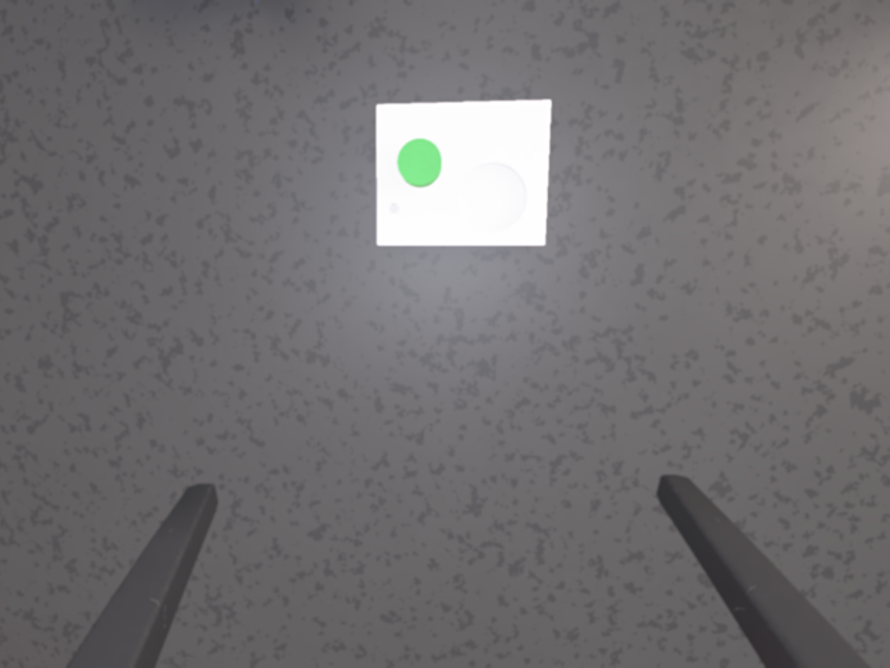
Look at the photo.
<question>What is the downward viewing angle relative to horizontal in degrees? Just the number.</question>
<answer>80</answer>
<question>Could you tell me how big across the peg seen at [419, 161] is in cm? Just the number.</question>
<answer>2.1</answer>
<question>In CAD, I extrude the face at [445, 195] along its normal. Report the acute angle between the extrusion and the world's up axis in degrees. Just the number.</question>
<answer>0</answer>
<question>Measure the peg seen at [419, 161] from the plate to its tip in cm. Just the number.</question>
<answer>1.4</answer>
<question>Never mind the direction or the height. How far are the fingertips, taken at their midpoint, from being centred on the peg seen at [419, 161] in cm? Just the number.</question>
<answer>9.1</answer>
